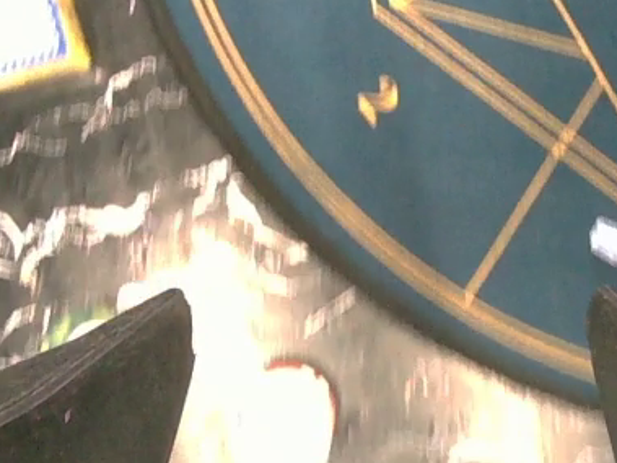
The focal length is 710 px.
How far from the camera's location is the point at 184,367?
0.483 feet

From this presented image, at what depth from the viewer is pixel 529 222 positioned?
0.950 feet

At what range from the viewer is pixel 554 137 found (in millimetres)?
288

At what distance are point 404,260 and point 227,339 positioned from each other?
0.270 ft

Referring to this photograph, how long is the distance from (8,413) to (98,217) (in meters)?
0.229

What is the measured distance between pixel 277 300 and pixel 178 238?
1.93 inches

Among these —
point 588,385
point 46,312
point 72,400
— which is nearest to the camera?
point 72,400

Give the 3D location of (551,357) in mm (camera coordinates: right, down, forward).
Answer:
(103, 54, 291)

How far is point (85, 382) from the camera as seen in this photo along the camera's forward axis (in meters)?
0.103

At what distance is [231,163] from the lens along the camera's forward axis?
0.302 metres

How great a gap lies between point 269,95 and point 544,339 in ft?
0.508

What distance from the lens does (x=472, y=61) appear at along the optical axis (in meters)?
0.289

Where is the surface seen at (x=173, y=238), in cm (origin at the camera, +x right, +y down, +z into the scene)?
(-5.5, 0.3, 30.7)

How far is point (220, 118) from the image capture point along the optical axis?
299 millimetres

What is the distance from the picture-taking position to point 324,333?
0.995 feet

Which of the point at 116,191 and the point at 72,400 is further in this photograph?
the point at 116,191

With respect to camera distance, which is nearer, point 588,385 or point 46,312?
point 588,385

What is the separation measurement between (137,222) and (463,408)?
0.522ft

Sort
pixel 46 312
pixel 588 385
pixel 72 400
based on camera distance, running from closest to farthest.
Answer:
pixel 72 400 → pixel 588 385 → pixel 46 312

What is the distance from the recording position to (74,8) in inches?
11.90

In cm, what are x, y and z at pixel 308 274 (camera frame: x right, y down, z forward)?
(0.1, 1.8, 30.3)

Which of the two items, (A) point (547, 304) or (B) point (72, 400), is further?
(A) point (547, 304)

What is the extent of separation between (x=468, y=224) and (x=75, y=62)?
0.566 ft
